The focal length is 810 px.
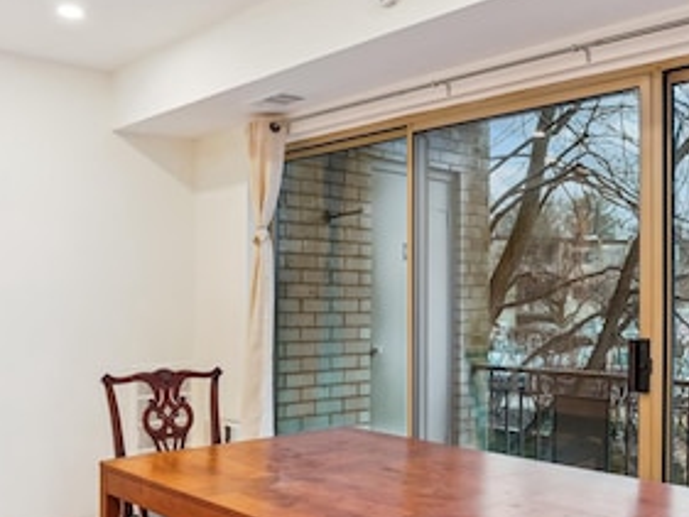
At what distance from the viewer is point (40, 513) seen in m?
4.35

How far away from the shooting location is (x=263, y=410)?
433cm

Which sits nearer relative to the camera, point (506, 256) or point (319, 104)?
point (506, 256)

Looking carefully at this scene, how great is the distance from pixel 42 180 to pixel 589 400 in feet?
10.1

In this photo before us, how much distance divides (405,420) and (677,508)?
6.35 feet

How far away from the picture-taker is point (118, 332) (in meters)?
4.69

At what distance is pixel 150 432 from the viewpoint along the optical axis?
315cm

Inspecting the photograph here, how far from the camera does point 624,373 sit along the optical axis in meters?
2.82

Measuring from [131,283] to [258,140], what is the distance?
1.16 m

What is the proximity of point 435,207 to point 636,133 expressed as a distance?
1.10 metres

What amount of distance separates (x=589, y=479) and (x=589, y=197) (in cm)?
121

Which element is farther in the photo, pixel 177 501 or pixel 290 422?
pixel 290 422

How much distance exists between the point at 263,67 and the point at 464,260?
1.20 m

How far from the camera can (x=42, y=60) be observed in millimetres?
4500

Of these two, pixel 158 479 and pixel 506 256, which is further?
pixel 506 256

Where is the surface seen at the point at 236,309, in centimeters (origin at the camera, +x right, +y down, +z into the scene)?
(-61, 31, 466)

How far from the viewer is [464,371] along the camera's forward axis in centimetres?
353

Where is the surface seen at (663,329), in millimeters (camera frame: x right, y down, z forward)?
(1094, 244, 2670)

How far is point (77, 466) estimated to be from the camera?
4496 millimetres

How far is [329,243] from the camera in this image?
14.5ft

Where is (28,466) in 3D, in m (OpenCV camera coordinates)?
(-1.66, 1.12, 4.33)

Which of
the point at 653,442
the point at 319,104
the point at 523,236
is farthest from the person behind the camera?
the point at 319,104

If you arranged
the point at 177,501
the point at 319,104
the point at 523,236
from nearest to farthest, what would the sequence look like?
the point at 177,501 < the point at 523,236 < the point at 319,104
